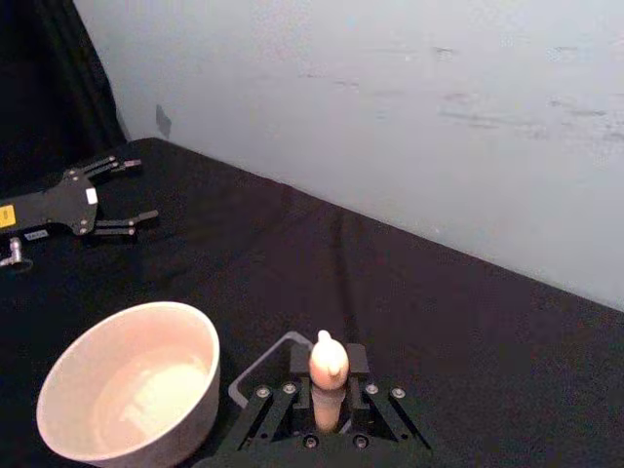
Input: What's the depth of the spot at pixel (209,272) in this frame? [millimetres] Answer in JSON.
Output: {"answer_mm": 468}
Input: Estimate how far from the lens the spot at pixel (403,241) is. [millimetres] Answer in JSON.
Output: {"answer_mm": 473}
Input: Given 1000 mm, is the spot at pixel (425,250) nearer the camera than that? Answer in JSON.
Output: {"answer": true}
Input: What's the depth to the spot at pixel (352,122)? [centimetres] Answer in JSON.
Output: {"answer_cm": 47.0}
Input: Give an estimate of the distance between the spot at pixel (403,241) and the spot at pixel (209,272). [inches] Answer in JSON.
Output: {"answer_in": 9.5}
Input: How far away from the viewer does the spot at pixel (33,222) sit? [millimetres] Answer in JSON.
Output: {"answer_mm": 352}
